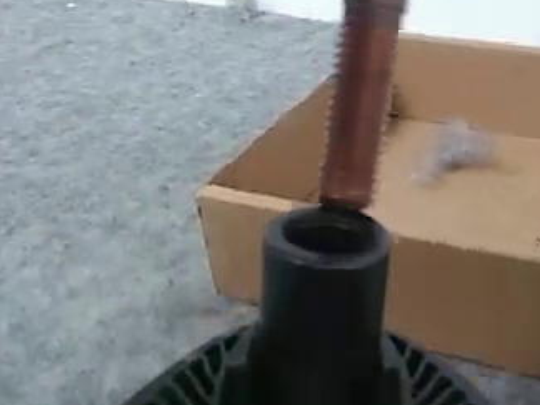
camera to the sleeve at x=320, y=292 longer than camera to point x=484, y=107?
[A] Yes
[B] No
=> B
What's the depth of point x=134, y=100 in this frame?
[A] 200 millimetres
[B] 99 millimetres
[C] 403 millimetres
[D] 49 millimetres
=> C
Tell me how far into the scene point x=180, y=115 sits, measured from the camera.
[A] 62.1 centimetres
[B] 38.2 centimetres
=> B
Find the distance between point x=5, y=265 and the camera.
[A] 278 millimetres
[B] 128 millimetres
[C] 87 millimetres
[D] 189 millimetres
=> A
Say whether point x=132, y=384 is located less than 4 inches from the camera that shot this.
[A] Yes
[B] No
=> B
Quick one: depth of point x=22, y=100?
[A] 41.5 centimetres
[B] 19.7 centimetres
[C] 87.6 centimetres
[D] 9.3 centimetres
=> A
